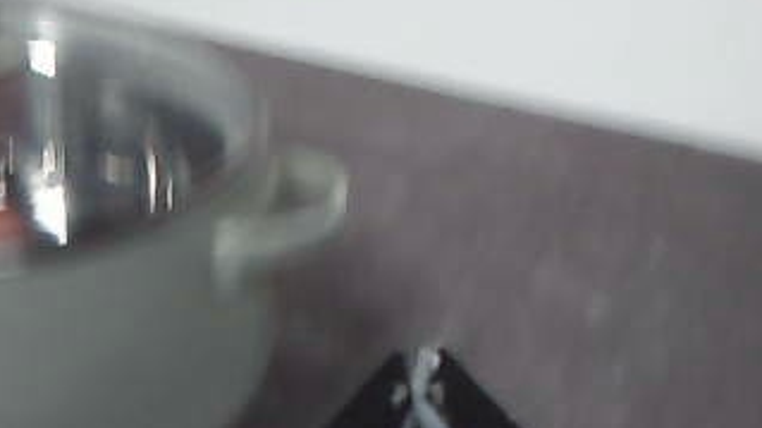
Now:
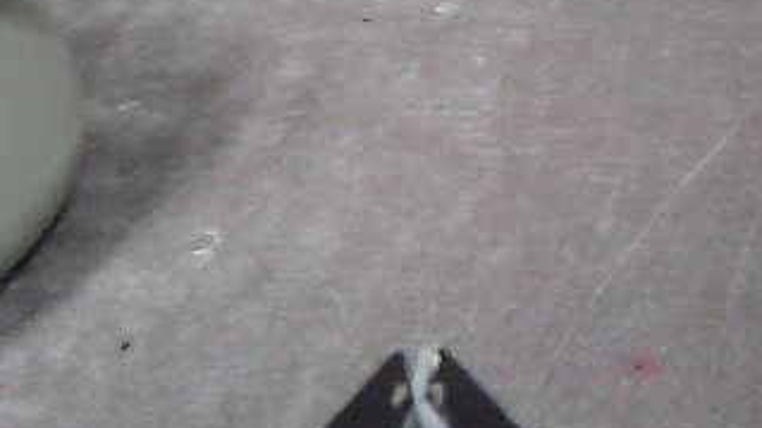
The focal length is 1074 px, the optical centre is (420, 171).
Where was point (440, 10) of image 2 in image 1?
[594, 304]
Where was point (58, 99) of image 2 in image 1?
[260, 342]
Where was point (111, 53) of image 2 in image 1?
[297, 265]
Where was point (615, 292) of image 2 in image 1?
out of view
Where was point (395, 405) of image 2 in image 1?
on the gripper
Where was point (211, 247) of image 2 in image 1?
out of view
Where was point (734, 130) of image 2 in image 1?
out of view
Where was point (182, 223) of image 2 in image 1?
out of view
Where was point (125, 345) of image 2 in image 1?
out of view
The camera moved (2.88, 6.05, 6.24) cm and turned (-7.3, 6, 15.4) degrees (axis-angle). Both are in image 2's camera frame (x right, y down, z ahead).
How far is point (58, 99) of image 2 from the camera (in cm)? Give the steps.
Same point in image 1: (260, 342)
Lens distortion: small
Corrected for the turn = (260, 342) rotated by (7.3, -6, -15.4) degrees = (181, 259)
Shift in y = 259 − 99 = 160 px
Pixels from centre = 259 − 171 = 88 px
Depth = (focal length × move down − pixels from centre × move ahead) / shift = (1074 × 6.05 − 88 × 6.24) / 160 = (6497.7 − 549.12) / 160 = 5948.58 / 160 = 37.2 cm
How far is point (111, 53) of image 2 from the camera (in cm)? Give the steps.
Same point in image 1: (297, 265)
Lens distortion: small
Corrected for the turn = (297, 265) rotated by (7.3, -6, -15.4) degrees = (195, 175)
Shift in y = 175 − 53 = 122 px
Pixels from centre = 175 − 171 = 4 px
Depth = (focal length × move down − pixels from centre × move ahead) / shift = (1074 × 6.05 − 4 × 6.24) / 122 = (6497.7 − 24.96) / 122 = 6472.74 / 122 = 53.1 cm
